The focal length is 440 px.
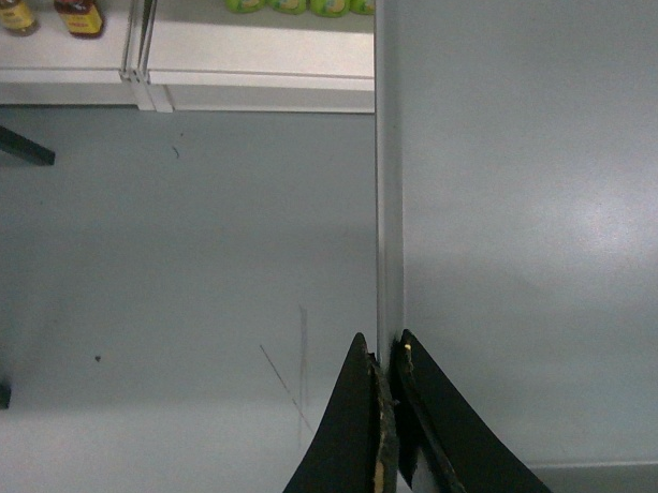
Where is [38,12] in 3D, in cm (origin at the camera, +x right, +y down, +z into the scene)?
(-64.1, -51.9, 98.4)

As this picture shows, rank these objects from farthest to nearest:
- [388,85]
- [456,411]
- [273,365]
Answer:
[273,365] > [388,85] > [456,411]

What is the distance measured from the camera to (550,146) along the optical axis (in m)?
0.116

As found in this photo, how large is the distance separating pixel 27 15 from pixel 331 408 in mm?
1193

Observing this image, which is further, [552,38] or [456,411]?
[552,38]

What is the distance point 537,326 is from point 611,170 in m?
0.050

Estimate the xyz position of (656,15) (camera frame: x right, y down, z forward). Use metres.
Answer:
(0.102, -0.072, 0.132)

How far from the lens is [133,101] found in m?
1.071

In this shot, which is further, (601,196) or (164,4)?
(164,4)

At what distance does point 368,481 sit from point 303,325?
884 millimetres

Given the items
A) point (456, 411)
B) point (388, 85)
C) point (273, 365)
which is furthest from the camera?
point (273, 365)

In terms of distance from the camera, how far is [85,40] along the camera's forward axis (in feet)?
3.167

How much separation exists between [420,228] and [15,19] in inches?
45.87

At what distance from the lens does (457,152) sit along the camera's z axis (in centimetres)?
11.2

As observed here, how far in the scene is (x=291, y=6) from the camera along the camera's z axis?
1.026 metres

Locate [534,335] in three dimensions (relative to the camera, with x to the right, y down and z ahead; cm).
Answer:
(5.3, 2.3, 11.0)

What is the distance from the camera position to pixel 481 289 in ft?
0.356

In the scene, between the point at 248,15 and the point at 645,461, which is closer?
the point at 645,461

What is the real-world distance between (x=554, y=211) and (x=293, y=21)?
1075mm

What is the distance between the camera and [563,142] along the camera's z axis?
0.383ft

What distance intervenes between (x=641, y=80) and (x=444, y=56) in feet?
0.200

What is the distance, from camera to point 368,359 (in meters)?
0.083

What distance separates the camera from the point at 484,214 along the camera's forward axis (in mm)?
108
